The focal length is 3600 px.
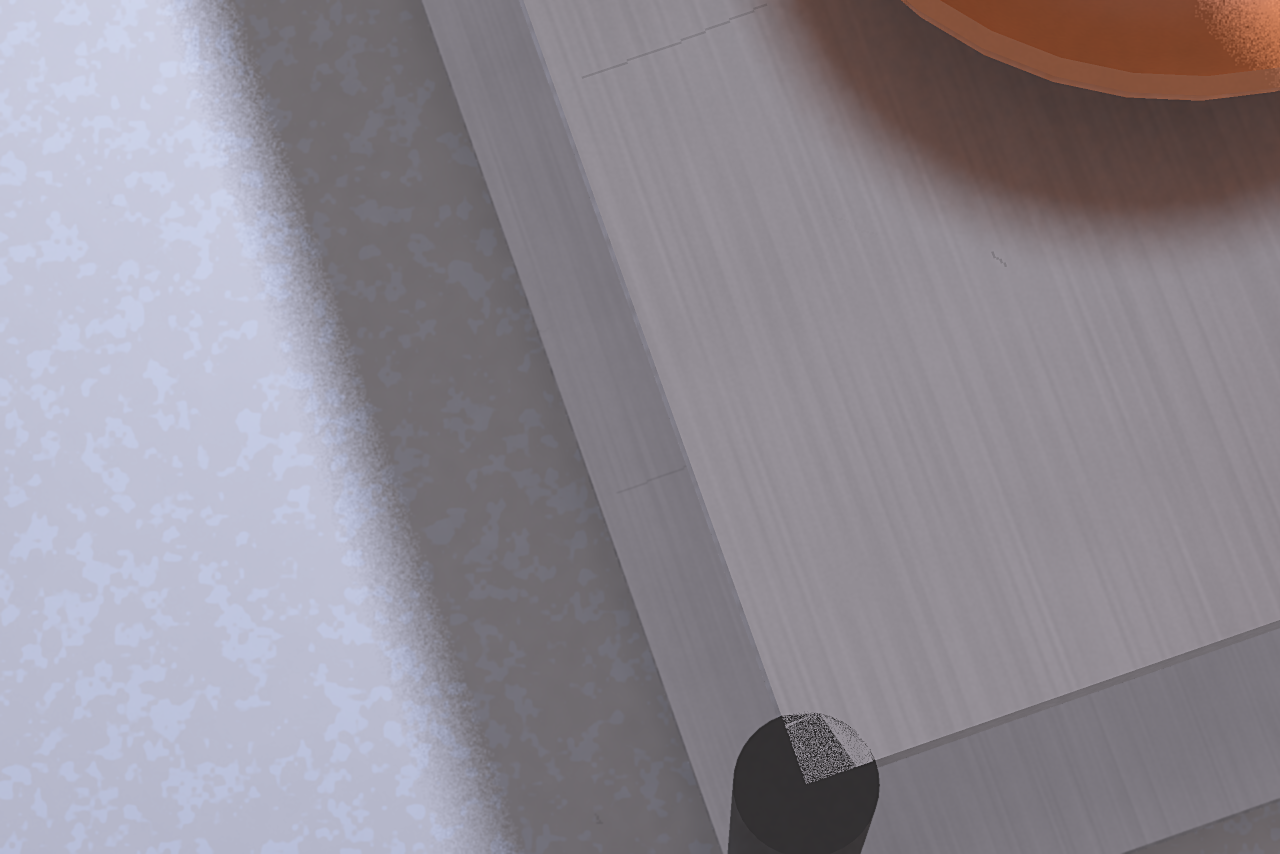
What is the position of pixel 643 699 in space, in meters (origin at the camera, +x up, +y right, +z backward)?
(-0.062, 0.001, -0.819)

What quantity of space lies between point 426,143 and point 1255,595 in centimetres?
36.1

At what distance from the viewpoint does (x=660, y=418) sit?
826mm

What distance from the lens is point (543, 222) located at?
2.751 feet

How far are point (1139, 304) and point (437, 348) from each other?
319 mm

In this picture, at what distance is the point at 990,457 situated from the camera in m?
0.540

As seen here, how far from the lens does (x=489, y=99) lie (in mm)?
846

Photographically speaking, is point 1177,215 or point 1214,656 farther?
point 1214,656

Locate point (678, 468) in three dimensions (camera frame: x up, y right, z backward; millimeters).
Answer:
(-9, 9, -823)

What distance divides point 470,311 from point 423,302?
0.44 inches

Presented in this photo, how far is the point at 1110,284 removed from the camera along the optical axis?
54.7cm

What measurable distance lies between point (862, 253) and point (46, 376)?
1.112 ft

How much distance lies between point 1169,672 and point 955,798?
0.185 feet

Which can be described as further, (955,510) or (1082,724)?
(1082,724)

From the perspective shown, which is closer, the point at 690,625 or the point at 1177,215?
the point at 1177,215

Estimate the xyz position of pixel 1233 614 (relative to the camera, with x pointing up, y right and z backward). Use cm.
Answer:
(-2.8, 8.8, -53.3)

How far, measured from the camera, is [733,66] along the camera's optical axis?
55.6 centimetres

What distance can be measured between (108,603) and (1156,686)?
0.239 meters

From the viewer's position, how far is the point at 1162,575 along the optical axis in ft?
1.755

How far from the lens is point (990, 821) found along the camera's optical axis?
0.802 m

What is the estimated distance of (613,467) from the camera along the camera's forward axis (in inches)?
32.42
